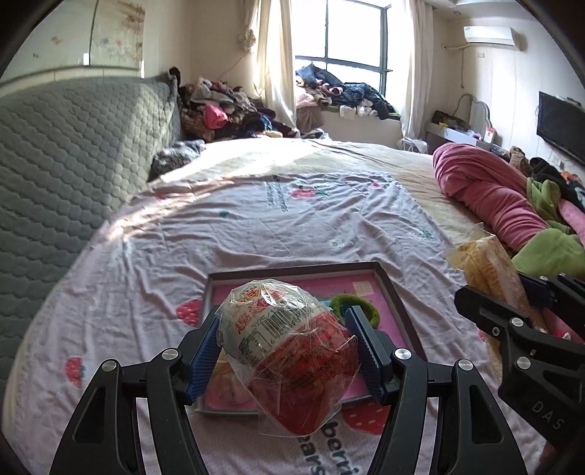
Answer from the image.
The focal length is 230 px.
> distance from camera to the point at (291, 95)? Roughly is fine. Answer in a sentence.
It's roughly 1971 millimetres from the lens.
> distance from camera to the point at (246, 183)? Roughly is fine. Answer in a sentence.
It's roughly 712 millimetres from the lens.
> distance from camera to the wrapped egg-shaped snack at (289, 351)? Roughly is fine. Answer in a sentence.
It's roughly 77 millimetres from the lens.
